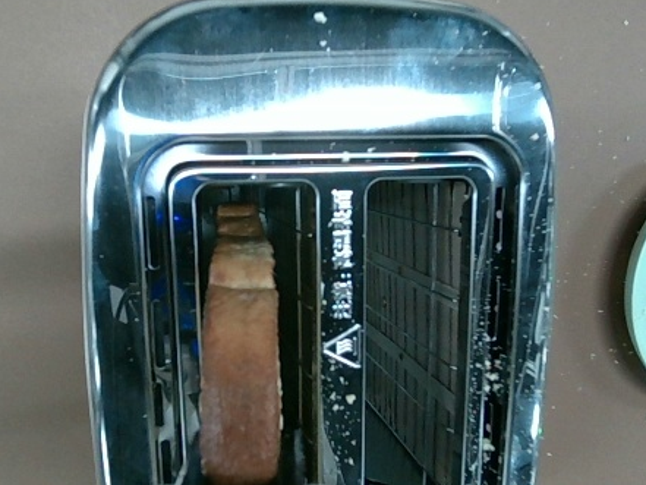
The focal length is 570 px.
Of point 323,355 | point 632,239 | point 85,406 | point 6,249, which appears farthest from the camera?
point 632,239

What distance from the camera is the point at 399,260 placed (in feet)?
0.73

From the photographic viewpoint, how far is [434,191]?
198 millimetres

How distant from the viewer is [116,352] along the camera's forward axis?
0.538 ft

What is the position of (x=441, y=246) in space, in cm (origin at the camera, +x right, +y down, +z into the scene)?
(4.0, 0.2, 19.9)

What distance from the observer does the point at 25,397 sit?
32.8 cm

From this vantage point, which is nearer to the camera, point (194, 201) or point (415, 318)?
point (194, 201)

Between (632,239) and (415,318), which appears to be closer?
(415,318)

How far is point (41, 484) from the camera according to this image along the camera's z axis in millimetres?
338

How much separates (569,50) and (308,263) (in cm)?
30.0

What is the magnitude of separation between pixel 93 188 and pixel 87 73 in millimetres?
187

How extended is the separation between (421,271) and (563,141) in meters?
0.24

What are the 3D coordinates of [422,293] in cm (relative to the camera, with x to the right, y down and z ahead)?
(3.6, 1.9, 21.2)

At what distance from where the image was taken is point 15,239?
313 mm

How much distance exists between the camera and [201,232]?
16.5 cm

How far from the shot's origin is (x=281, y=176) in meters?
0.17

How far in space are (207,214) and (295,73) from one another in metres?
0.05

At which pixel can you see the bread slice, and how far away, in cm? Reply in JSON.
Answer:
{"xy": [242, 346], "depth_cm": 12.4}
